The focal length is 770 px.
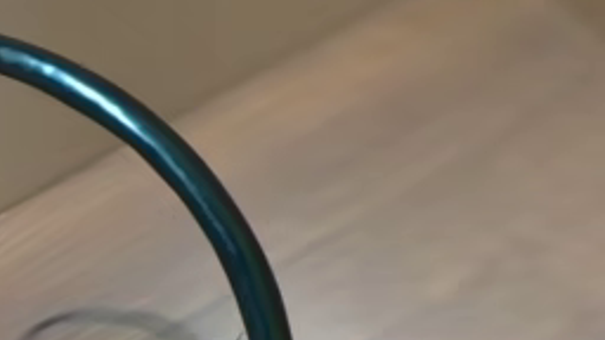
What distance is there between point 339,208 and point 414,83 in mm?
136

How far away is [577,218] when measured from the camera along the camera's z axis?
593mm

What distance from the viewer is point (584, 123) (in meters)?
0.63

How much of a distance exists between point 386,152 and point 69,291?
0.922ft

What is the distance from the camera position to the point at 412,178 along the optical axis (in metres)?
0.63

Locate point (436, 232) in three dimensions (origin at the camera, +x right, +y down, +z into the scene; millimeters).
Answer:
(104, 48, 603)

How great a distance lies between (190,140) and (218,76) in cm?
6.2

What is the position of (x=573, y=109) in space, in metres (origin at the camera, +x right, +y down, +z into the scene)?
(0.226, -0.051, 0.638)

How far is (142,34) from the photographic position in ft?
1.95

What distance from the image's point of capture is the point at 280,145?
0.66 metres

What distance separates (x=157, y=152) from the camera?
9.4cm

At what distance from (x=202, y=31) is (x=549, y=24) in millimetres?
310

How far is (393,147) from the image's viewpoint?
643 millimetres

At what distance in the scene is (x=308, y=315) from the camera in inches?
23.07

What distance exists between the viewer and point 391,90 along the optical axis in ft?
2.20

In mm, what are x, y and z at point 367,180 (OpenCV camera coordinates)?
(53, 8, 632)
